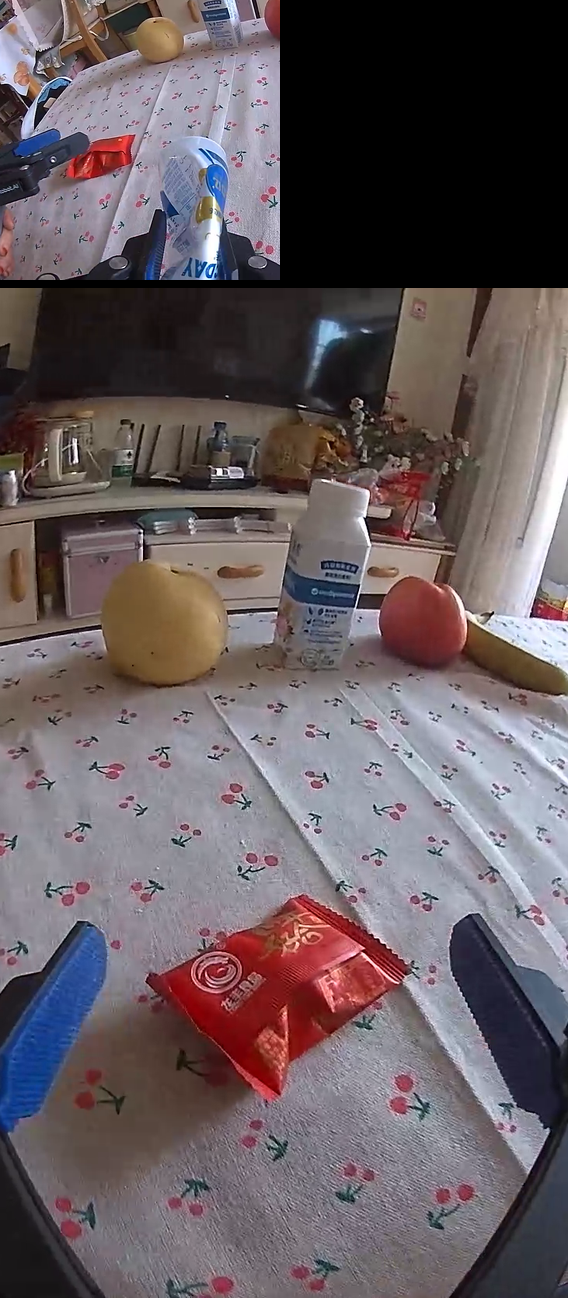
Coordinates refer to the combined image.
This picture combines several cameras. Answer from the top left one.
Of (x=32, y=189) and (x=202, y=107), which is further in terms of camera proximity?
(x=202, y=107)

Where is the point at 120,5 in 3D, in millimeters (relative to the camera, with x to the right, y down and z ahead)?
(-171, -894, 1427)

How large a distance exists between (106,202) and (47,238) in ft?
0.279

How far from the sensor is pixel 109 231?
0.204 m

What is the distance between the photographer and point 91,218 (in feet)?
0.746

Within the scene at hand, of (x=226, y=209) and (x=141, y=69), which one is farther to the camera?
(x=141, y=69)

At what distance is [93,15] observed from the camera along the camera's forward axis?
145.3 cm

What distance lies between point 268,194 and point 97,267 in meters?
0.135

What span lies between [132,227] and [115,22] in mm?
1579

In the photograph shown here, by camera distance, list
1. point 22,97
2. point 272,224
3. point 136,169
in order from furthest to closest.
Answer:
point 22,97
point 136,169
point 272,224

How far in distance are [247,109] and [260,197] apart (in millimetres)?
103

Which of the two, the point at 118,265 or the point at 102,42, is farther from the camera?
the point at 102,42

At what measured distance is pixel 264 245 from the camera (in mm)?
131

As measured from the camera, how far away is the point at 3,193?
5.88 inches

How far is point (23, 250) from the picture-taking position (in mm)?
246

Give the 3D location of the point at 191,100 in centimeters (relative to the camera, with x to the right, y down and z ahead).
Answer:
(6.1, -4.8, 28.1)

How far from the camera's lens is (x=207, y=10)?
0.305 metres

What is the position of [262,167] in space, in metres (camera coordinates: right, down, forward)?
(0.097, 0.021, 0.173)

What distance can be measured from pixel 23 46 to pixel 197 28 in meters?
1.041

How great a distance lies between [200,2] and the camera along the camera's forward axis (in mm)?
301

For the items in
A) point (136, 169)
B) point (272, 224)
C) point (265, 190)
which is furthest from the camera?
point (136, 169)

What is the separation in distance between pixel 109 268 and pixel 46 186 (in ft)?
0.855

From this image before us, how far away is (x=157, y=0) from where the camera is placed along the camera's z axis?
4.055ft
